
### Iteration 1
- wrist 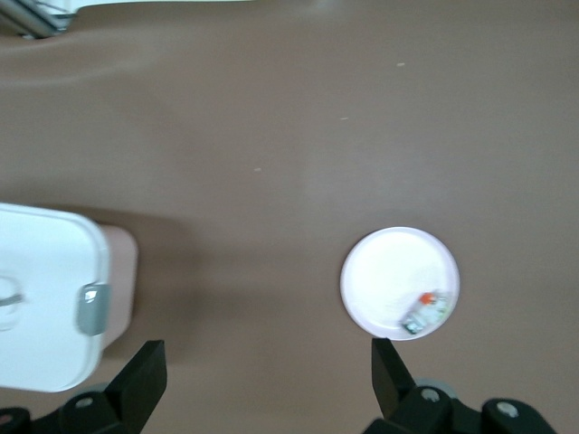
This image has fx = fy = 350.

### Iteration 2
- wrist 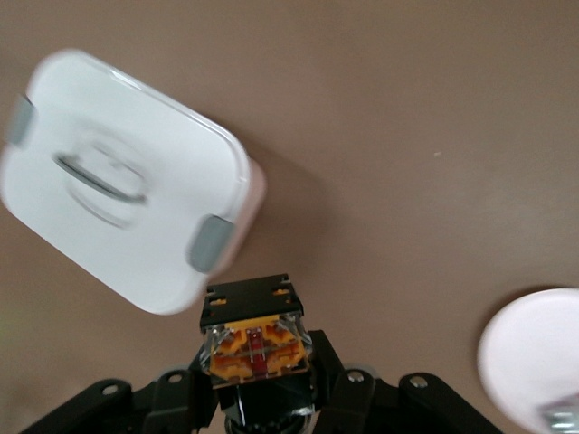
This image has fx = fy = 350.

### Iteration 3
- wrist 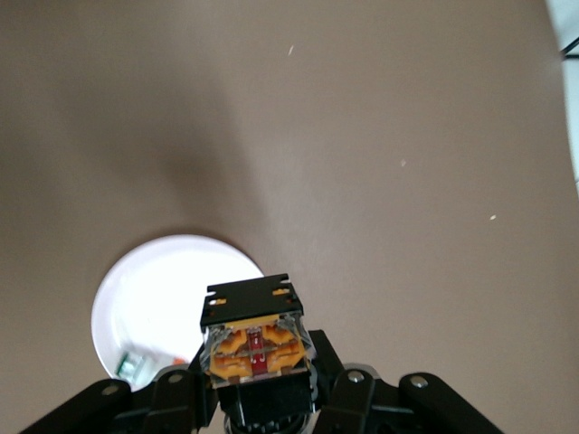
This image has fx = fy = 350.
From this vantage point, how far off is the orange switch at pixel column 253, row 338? 0.116 m
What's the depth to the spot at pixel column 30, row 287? 0.344 m
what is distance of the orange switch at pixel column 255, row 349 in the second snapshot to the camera 0.112 m
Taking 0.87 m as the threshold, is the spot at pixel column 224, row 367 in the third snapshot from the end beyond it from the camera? No
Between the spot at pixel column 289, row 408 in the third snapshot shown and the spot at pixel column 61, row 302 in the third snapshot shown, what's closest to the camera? The spot at pixel column 289, row 408 in the third snapshot shown
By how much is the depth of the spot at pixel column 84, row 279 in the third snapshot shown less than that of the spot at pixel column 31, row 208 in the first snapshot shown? 0.110 m
